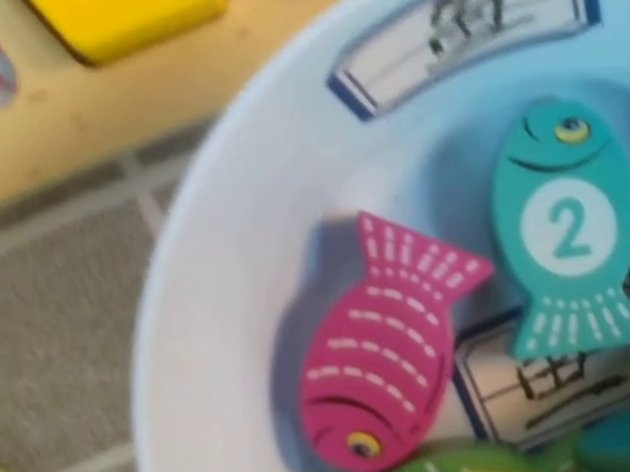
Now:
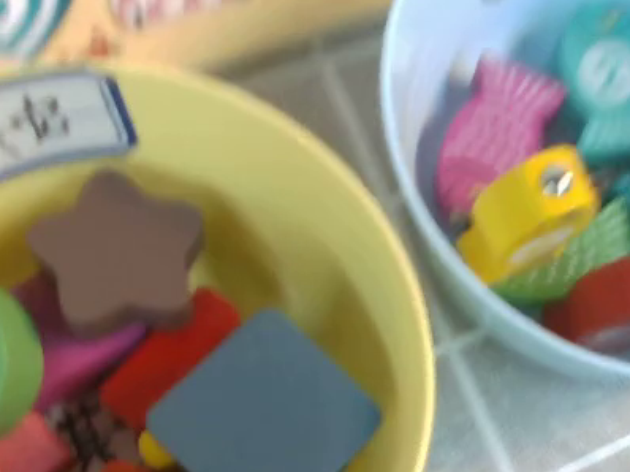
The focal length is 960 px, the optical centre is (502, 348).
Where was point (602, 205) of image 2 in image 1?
hidden
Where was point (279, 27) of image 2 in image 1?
[63, 148]
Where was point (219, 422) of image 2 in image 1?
out of view
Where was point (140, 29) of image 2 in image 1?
out of view
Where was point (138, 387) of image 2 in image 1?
out of view
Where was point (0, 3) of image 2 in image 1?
out of view
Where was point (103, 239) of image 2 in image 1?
out of view
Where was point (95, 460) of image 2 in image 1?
out of view
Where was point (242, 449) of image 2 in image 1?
out of view
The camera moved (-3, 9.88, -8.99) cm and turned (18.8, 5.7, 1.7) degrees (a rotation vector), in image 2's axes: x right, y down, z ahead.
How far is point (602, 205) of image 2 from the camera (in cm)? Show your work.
Same point in image 1: hidden, so can't triangulate
Estimated depth ≈ 23.4 cm
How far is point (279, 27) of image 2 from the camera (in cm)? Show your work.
Same point in image 1: (63, 148)
Lens distortion: small
With the camera's turn undone = (63, 148) rotated by (-18.8, -5.7, -1.7) degrees = (-54, 480)
Disparity in y = 480 - 27 = 453 px
Pixels from centre = 480 - 348 = 132 px
Depth = (focal length · move down - pixels from centre · move ahead) / disparity = (960 · 9.88 - 132 · (-8.99)) / 453 = (9484.8 - (-1186.68)) / 453 = 10671.48 / 453 = 23.6 cm
